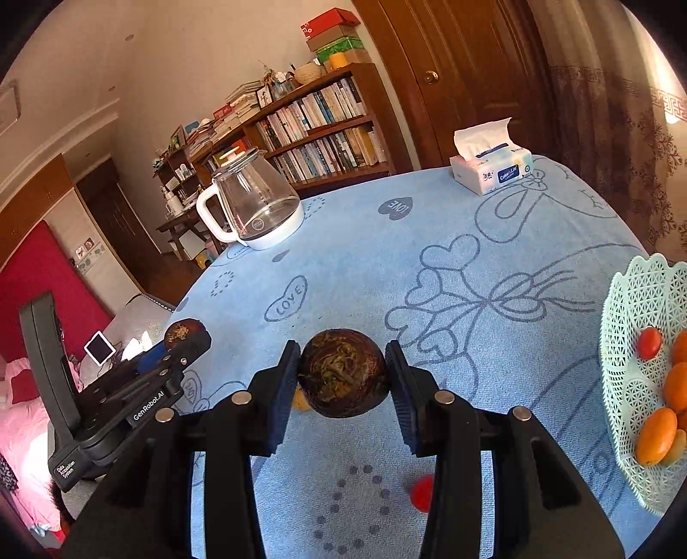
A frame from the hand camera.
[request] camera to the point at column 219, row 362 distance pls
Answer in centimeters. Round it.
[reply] ~31 cm
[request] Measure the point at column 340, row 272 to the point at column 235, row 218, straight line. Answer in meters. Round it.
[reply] ~0.28 m
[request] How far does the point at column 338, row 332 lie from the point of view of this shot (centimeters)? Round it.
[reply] ~12 cm
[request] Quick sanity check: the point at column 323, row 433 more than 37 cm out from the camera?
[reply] no
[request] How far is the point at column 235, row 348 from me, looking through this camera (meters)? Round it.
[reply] ~0.32 m
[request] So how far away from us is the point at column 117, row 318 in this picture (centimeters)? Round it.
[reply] ~186 cm
